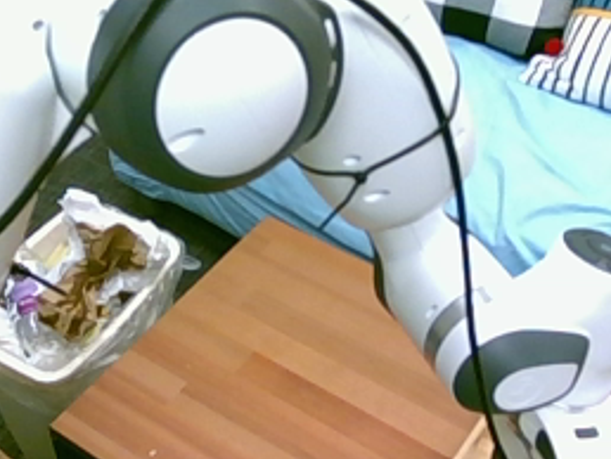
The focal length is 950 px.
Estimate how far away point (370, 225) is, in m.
0.57
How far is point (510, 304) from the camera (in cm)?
73.5
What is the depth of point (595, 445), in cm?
79.1
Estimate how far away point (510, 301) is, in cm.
73.8
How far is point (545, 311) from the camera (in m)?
0.72
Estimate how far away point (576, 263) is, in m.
0.73
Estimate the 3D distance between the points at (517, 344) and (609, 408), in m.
0.16
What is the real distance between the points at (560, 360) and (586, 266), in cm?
7.7
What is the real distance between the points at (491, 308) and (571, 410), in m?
0.14
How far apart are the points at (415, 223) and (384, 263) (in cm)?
21.2
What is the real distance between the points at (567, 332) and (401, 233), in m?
0.23
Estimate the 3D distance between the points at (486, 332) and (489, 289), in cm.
4.3
